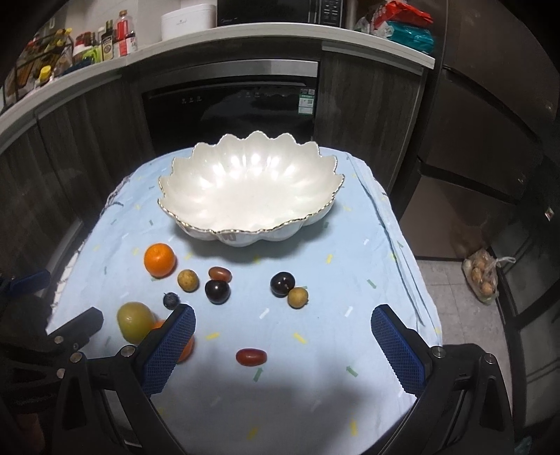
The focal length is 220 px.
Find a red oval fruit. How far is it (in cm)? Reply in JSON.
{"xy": [219, 274], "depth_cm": 24.7}
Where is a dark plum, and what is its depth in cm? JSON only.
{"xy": [217, 291], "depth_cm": 22.7}
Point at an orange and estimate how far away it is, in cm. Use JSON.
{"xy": [159, 260], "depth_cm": 23.9}
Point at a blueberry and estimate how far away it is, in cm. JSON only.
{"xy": [172, 300], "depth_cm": 22.2}
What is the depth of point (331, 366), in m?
0.19
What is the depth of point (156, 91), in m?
0.49
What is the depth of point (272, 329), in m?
0.22
